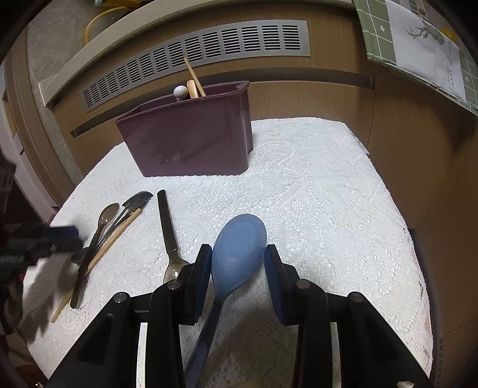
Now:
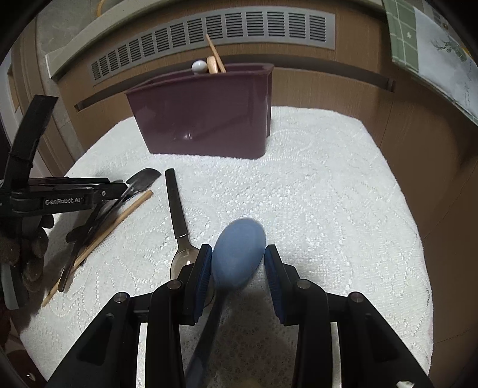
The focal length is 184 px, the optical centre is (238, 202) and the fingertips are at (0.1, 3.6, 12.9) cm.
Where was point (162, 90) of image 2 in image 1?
[148, 117]
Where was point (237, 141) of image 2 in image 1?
[220, 159]
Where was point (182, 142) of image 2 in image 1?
[171, 164]
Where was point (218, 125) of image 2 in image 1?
[201, 146]
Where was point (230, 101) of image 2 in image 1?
[209, 123]
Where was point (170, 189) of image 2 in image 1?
[162, 209]
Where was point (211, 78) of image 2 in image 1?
[190, 103]
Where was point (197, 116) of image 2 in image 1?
[182, 139]
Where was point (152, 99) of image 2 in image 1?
[140, 126]
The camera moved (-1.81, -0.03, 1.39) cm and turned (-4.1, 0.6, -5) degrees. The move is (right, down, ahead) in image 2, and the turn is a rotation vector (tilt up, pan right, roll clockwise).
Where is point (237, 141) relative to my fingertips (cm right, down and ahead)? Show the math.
Same point in image 1: (220, 159)
Lens distortion: small
Without the rotation = (220, 159) rotated by (4.1, -0.6, 5) degrees = (222, 143)
Disparity in x = 222 − 237 = -15 px
Pixels from centre = 222 − 238 = -16 px
Depth = (focal length × move right − pixels from centre × move ahead) ÷ disparity = (184 × (-1.81) − (-16) × 1.39) ÷ (-15) = (-333.04 − (-22.24)) ÷ (-15) = -310.8 ÷ (-15) = 20.7 cm
Right of the camera ≈ -0.1 cm
Down from the camera ≈ -7.1 cm
From the fingertips = (right, down, depth) − fingertips = (-0.1, -7.1, 20.7) − (0.1, 3.6, 12.9) = (-0.2, -10.7, 7.8) cm
Between the fingers? no
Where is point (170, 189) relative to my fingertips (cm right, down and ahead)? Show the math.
Same point in image 1: (162, 209)
Lens distortion: too large to triangulate
Depth by eye ≈ 18.7 cm
Right of the camera ≈ -7.2 cm
Down from the camera ≈ -1.4 cm
From the fingertips = (right, down, depth) − fingertips = (-7.2, -1.4, 18.7) − (0.1, 3.6, 12.9) = (-7.3, -5.0, 5.8) cm
Between the fingers? no
